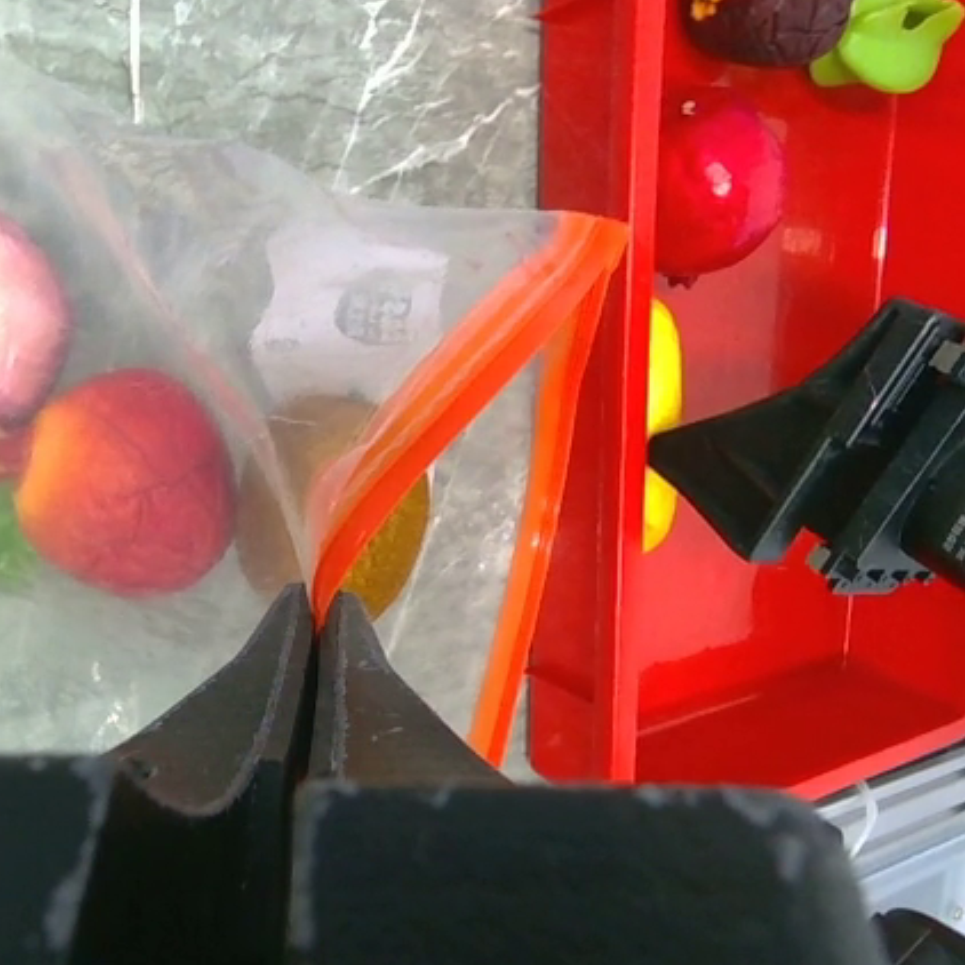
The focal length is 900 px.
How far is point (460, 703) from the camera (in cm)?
42.3
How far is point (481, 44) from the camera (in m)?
0.374
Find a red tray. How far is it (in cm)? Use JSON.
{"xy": [682, 666], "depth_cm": 49.2}
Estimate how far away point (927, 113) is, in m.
0.488
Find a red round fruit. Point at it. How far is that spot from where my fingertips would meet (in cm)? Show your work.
Where the fingertips would meet: at (327, 608), depth ≈ 14.9 cm
Red round fruit: at (723, 174), depth ≈ 35.2 cm
Ahead = object depth − fingertip depth = 35.2 − 14.9 = 20.3 cm
Right of the fingertips ≈ 14.9 cm
Down from the fingertips ≈ -14.7 cm
Distance = √(ahead² + right² + down²) = √(20.3² + 14.9² + (-14.7)²) = 29.2 cm
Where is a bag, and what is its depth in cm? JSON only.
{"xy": [24, 380], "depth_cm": 25.1}
